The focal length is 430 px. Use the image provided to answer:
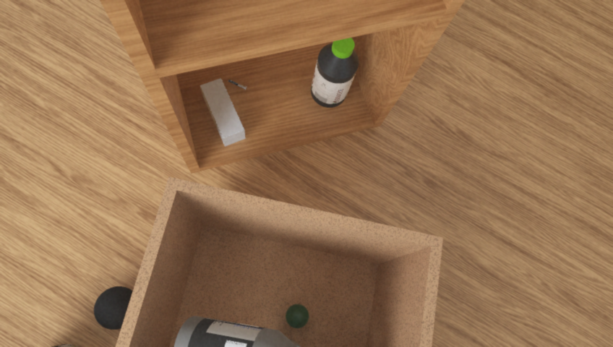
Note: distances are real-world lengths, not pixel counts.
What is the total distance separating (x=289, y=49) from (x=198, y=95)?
325 millimetres

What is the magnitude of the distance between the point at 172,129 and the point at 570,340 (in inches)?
26.18

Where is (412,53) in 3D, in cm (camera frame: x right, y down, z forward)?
(13.1, -14.8, 53.5)

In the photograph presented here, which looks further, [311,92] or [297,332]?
[311,92]

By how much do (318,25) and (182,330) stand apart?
330 mm

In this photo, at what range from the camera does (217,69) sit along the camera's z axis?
2.378ft

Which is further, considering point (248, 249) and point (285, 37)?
point (248, 249)

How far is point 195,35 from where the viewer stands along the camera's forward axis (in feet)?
1.325

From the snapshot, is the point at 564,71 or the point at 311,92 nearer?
the point at 311,92

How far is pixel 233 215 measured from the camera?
0.524 meters

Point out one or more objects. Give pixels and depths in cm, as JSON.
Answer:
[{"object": "bottle", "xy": [334, 73], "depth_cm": 62.7}, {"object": "ball", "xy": [297, 316], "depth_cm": 60.5}, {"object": "block", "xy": [223, 112], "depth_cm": 66.5}]

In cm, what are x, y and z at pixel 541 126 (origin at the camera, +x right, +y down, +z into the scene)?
(42.0, -8.4, 77.5)

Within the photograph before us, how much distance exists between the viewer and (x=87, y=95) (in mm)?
705

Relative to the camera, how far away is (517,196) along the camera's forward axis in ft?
2.399

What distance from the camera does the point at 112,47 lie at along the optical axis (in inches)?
28.88

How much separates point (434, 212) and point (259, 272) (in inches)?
11.66

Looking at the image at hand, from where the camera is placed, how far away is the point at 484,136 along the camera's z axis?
0.757 m

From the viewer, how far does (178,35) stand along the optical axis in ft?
1.319
